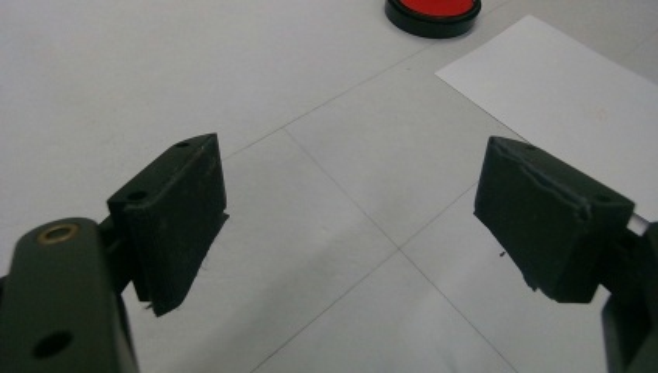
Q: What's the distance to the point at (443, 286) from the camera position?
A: around 14.4 centimeters
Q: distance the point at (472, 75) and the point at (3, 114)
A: around 27.9 centimeters
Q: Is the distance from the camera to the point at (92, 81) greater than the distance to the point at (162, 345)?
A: yes
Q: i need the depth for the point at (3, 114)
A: around 18.7 centimeters
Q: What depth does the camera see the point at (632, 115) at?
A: around 20.2 centimeters
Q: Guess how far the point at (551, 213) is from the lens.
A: around 7.4 centimeters
